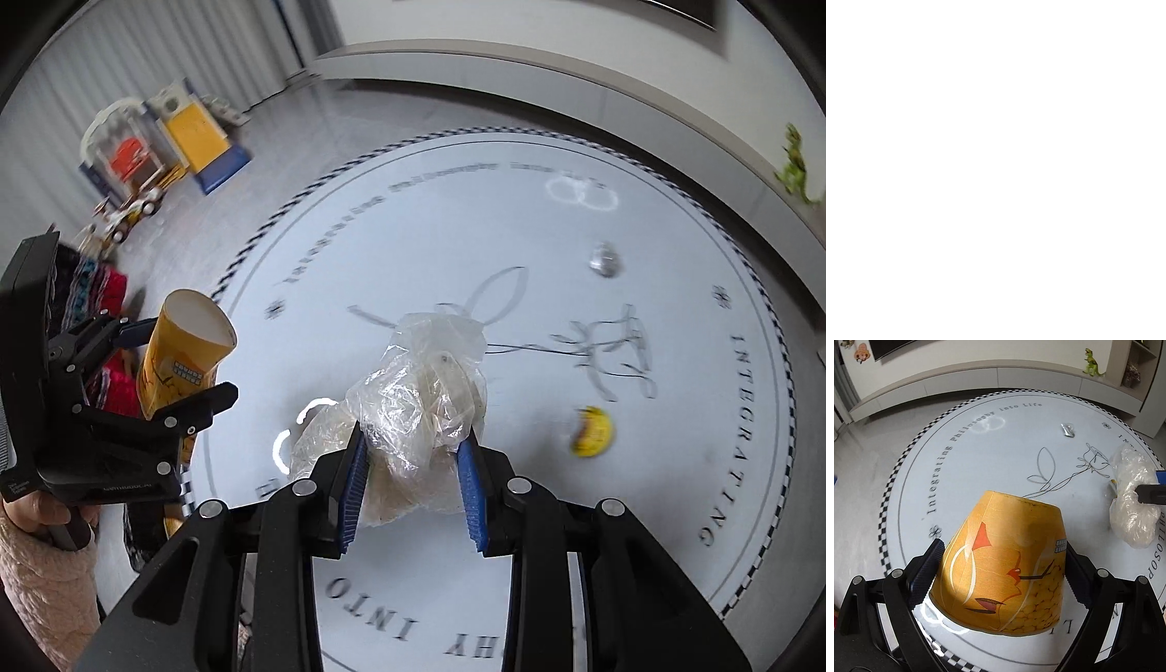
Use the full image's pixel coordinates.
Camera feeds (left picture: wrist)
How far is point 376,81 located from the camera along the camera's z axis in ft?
5.54

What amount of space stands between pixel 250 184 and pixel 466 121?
1080 mm

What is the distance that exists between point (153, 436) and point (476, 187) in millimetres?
396

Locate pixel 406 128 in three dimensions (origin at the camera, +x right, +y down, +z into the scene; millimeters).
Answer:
(-30, -1018, 1213)

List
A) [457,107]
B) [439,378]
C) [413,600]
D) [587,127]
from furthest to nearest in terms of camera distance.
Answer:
[457,107], [587,127], [413,600], [439,378]

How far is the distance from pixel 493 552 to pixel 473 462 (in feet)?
0.10

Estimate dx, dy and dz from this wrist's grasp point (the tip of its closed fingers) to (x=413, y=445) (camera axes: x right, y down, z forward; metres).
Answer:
(0.000, -0.003, -0.023)

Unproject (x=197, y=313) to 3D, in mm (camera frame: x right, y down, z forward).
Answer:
(-104, -18, 127)

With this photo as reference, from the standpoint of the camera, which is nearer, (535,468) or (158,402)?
(158,402)

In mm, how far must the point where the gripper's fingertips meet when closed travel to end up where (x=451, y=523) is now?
125

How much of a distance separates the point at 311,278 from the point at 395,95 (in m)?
1.85

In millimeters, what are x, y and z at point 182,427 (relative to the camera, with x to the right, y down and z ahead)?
(-102, 35, 111)

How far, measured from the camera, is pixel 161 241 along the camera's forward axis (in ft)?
4.29

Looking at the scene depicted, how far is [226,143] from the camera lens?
1.54 meters

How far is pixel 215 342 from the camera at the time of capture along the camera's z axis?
5.03 inches

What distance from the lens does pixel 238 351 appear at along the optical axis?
313mm

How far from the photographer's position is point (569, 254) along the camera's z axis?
0.29m

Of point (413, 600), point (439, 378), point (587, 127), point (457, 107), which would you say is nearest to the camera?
point (439, 378)

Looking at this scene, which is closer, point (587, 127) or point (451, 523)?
point (451, 523)

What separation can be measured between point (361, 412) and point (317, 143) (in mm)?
1670

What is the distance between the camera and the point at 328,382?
277mm

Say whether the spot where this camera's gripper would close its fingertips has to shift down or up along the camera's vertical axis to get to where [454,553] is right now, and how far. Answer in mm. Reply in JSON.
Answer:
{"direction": "down", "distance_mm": 114}

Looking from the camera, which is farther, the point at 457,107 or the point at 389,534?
the point at 457,107

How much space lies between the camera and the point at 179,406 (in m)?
0.12

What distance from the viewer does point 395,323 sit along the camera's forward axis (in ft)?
0.95

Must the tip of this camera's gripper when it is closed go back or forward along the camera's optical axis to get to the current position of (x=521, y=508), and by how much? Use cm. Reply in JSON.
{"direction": "back", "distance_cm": 5.9}

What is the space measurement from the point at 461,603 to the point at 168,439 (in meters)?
0.22
